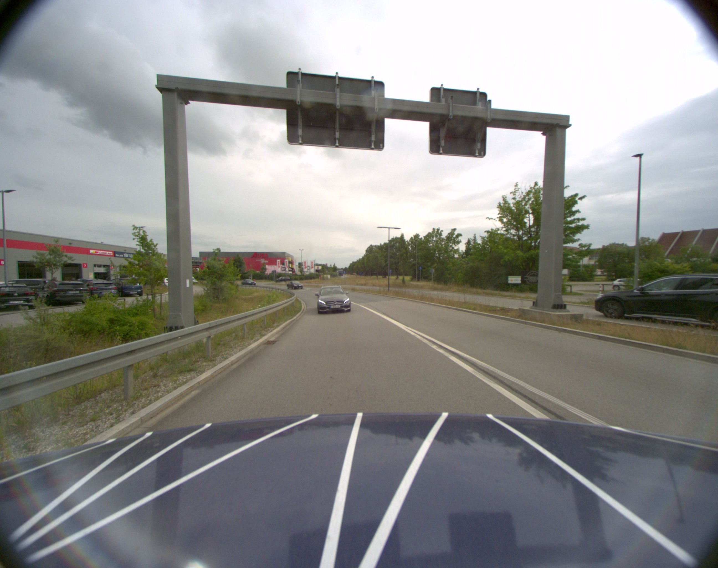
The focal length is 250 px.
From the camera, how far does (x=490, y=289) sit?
25451mm

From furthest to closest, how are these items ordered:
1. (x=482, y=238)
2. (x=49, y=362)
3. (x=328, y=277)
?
(x=328, y=277) → (x=482, y=238) → (x=49, y=362)

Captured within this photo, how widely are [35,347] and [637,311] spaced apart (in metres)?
21.6

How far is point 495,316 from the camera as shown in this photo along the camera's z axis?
10.0m

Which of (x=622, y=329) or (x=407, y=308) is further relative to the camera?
(x=407, y=308)

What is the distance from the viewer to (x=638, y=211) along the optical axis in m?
14.1

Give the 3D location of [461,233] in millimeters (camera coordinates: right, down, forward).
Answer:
(15472, -8066, 38462)

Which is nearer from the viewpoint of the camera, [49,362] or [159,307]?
[49,362]

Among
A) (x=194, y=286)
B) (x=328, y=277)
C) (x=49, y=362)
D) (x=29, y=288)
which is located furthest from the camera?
(x=328, y=277)

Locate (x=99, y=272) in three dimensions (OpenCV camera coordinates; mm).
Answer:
(-45092, -2406, 43634)

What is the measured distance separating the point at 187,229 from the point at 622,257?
91.0 metres

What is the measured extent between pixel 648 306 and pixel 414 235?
45245 mm

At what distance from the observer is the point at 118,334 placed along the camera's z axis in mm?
13123

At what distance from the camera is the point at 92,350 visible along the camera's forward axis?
38.5ft

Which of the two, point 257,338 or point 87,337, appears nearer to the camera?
point 257,338

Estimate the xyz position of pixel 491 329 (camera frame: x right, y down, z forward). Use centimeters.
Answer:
(415, 137, 801)

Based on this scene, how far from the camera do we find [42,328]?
37.8ft

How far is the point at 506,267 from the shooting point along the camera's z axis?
23.7 m

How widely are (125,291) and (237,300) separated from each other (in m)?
11.3

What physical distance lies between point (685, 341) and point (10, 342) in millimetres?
19456

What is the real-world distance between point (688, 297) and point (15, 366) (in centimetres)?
2220

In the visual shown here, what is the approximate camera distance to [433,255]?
36835 millimetres

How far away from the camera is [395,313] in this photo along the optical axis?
13.1 metres
